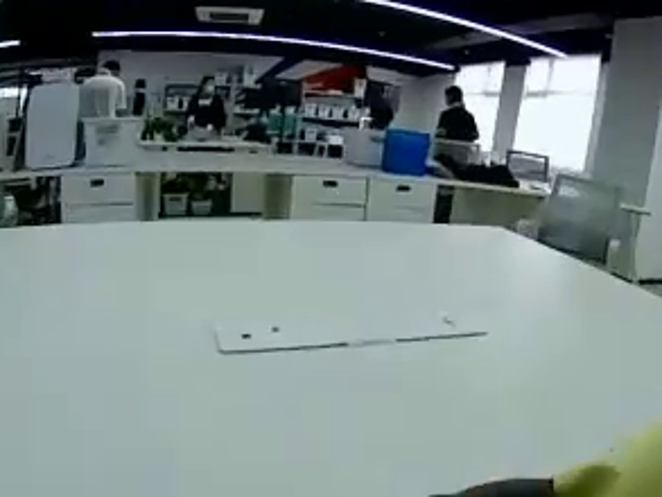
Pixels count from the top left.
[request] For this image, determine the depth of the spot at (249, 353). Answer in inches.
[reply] 17.4 inches from the camera.
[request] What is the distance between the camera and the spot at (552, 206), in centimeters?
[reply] It's roughly 280.3 centimeters from the lens.
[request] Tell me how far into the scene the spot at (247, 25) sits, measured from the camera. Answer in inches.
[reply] Depth: 245.5 inches.
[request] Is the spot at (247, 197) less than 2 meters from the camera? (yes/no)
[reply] no
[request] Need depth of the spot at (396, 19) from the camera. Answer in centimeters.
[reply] Estimated at 599.1 centimeters.
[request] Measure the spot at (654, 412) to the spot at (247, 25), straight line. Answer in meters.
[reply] Estimated: 6.944 meters.
